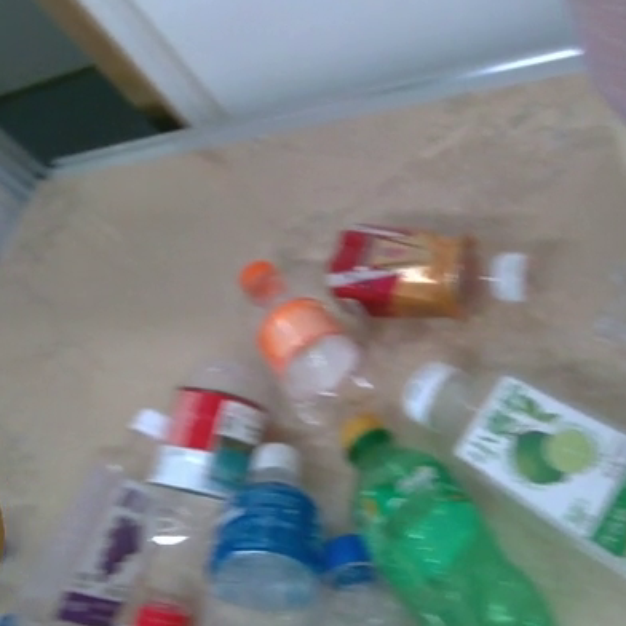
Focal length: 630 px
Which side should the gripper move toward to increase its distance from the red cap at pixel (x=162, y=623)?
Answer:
Right
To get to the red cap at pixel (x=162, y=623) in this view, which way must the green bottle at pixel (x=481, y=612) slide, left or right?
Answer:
Left
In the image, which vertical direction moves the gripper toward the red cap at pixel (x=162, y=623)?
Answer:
Down
